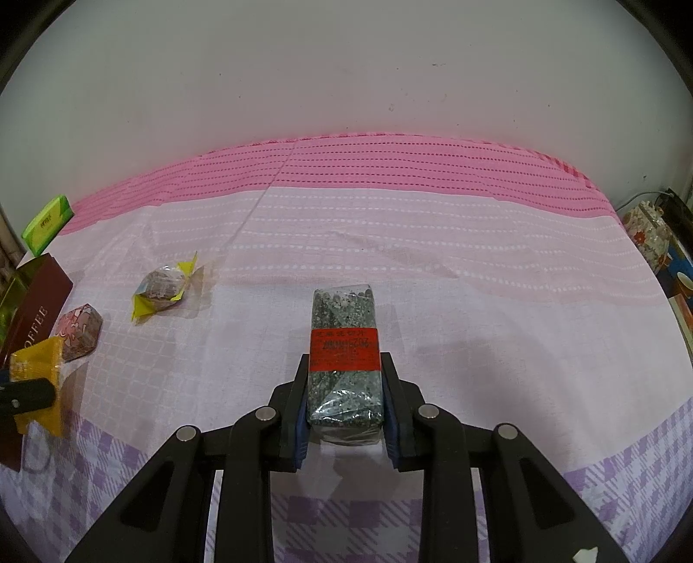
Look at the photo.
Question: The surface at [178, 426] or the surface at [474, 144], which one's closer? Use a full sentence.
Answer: Weighing the surface at [474, 144] against the surface at [178, 426] for camera distance, the nearer is the surface at [178, 426].

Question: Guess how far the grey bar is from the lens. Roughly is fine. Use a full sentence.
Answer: The camera is separated from the grey bar by 0.10 meters.

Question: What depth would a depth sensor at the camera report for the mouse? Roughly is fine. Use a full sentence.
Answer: I can't spot any mouse.

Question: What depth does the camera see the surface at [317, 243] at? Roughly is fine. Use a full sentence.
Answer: Measured from the camera, the surface at [317, 243] is 0.19 meters away.

